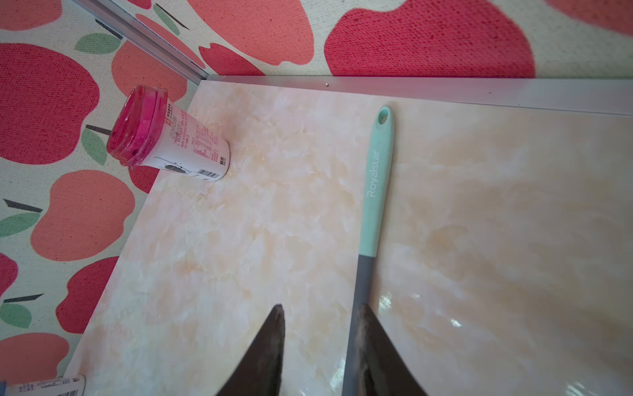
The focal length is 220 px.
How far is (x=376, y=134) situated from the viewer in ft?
0.564

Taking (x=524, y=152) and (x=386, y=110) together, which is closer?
(x=524, y=152)

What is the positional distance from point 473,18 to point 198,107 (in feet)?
1.462

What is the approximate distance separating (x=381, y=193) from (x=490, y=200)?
6.3cm

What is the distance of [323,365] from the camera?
0.157 m

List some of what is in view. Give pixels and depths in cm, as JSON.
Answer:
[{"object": "spatula", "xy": [375, 191], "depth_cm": 16.3}]

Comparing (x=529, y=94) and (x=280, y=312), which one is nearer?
(x=280, y=312)

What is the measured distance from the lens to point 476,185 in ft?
0.435

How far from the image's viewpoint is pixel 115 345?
1.182 feet

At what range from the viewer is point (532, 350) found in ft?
0.336

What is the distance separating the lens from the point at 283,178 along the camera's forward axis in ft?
0.764

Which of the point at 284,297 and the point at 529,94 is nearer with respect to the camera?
the point at 529,94

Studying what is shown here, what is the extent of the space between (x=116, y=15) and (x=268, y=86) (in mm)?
348

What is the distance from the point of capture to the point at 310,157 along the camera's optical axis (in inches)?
8.61

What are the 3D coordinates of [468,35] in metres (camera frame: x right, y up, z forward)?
(0.101, 0.097, 0.149)

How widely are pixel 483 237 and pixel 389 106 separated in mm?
111

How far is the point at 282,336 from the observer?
92 millimetres

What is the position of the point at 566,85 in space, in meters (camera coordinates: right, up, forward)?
(0.146, 0.058, 0.130)
